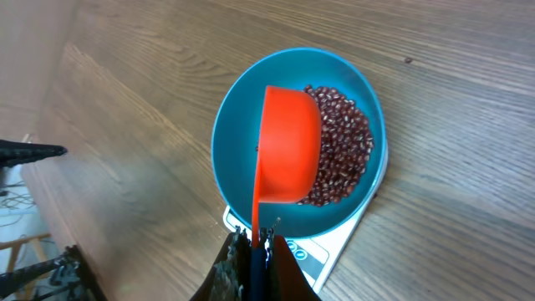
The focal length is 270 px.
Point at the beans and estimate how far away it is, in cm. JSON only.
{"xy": [344, 159], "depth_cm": 25.8}
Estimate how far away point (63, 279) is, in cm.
51.8
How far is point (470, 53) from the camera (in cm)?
25.8
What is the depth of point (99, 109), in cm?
60.3
